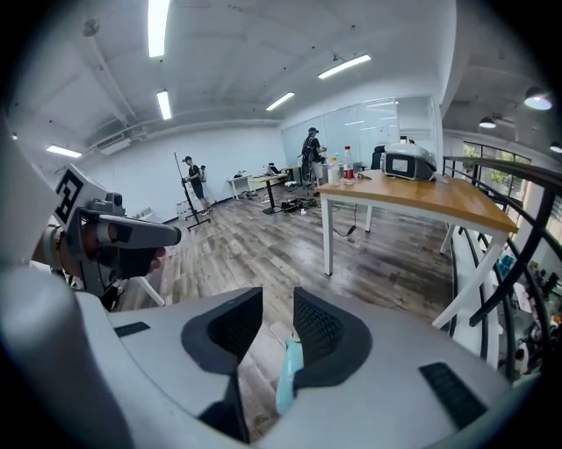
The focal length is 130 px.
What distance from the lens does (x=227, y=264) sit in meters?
1.474

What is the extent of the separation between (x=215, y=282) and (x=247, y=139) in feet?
17.208

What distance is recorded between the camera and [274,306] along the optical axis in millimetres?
915

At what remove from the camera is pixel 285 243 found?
5.507ft

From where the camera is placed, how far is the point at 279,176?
2436mm

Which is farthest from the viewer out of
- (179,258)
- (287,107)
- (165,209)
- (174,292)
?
(287,107)

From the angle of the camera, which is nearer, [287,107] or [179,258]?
[179,258]

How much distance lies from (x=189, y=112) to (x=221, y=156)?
6.107 feet

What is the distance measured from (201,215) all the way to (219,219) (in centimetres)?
119.8

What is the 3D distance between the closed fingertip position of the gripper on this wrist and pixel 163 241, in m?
0.142

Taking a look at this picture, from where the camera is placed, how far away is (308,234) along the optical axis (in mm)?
1771

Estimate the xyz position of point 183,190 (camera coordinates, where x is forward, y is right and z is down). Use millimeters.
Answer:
(3900, -3306, -1097)

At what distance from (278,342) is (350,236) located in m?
1.378

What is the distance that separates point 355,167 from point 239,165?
4.031 metres

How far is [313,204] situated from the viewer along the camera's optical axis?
2757 millimetres

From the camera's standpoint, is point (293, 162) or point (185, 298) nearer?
point (185, 298)

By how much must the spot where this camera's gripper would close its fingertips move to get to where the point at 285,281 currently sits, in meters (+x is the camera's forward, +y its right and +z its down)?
(1.012, 0.056, 0.476)

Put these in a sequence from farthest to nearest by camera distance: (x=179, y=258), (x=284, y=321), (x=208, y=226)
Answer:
(x=208, y=226)
(x=179, y=258)
(x=284, y=321)

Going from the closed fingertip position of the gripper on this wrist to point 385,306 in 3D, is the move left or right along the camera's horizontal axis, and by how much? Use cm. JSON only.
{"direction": "right", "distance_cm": 74.5}

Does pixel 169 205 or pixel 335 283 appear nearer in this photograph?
pixel 335 283

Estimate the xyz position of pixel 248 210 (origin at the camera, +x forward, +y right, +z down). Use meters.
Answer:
(3.282, -0.793, -0.319)

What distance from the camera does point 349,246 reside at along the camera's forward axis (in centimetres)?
137.1

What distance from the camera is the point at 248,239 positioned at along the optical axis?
1.924 metres

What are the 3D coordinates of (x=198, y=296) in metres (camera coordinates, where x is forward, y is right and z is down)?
(1.064, -0.797, 0.721)

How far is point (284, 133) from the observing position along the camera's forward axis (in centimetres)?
516.2

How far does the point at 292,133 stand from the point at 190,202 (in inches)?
181.35

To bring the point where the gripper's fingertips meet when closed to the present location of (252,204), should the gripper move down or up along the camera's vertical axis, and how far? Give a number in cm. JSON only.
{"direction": "up", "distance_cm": 56.3}
